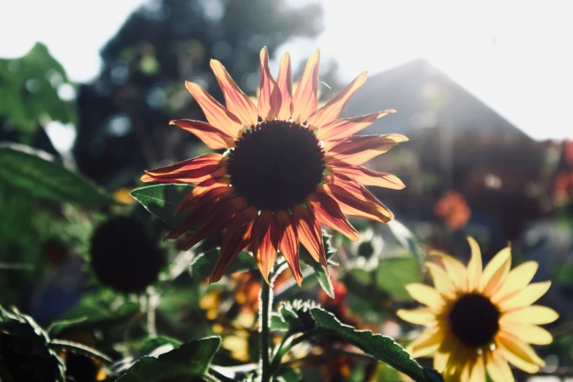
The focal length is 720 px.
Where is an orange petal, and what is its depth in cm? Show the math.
Location: (348, 126)
Endpoints: (316, 137), (395, 110)
Span in pixels = sqrt((395 - 316)^2 + (137 - 110)^2) = 83 px
Physical span: about 4.7 cm
Distance from the camera = focal length * physical span / span in pixels = 720 * 4.7 / 83 = 40.8 cm
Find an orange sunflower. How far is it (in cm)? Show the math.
Location: (277, 168)
Endpoints: (176, 210), (402, 135)
Span in pixels = sqrt((402 - 176)^2 + (210 - 135)^2) = 238 px
Physical span: about 13.6 cm
Distance from the camera = focal length * physical span / span in pixels = 720 * 13.6 / 238 = 41.1 cm
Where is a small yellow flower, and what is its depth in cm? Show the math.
Location: (481, 317)
Endpoints: (397, 313), (555, 319)
Span in pixels = sqrt((555 - 397)^2 + (319 - 313)^2) = 158 px
Physical span: about 9.9 cm
Distance from the camera = focal length * physical span / span in pixels = 720 * 9.9 / 158 = 45.1 cm
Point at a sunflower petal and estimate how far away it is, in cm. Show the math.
Location: (362, 148)
Endpoints: (324, 156), (406, 137)
Span in pixels = sqrt((406 - 324)^2 + (156 - 137)^2) = 84 px
Physical span: about 4.7 cm
Distance from the camera = focal length * physical span / span in pixels = 720 * 4.7 / 84 = 40.3 cm
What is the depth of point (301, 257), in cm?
39.4
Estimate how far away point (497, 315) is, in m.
0.46
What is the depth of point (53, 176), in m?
0.58
